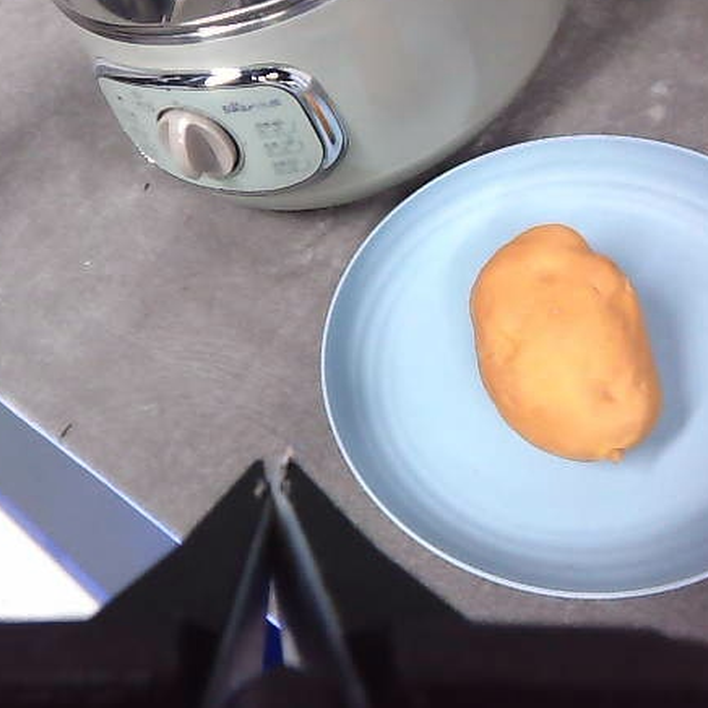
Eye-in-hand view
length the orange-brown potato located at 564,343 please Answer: 9.2cm.
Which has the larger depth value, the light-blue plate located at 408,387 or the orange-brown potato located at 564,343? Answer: The light-blue plate.
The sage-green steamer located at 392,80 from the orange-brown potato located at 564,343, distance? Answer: 13.0cm.
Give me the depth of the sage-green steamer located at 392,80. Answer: 30.5cm.
